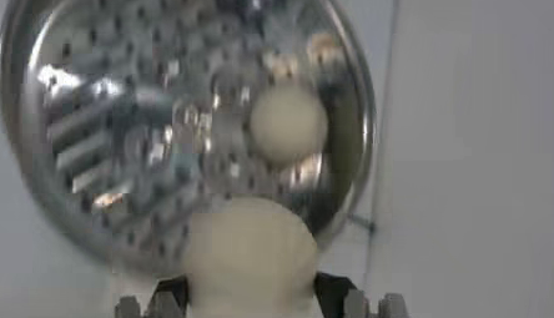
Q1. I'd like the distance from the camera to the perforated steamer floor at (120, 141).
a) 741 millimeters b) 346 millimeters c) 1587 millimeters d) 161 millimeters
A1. b

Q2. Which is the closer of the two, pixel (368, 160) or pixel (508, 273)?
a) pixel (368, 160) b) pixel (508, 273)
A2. a

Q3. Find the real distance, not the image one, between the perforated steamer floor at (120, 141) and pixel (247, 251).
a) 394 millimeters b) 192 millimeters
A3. b

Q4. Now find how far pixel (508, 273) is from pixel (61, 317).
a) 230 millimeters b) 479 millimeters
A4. b

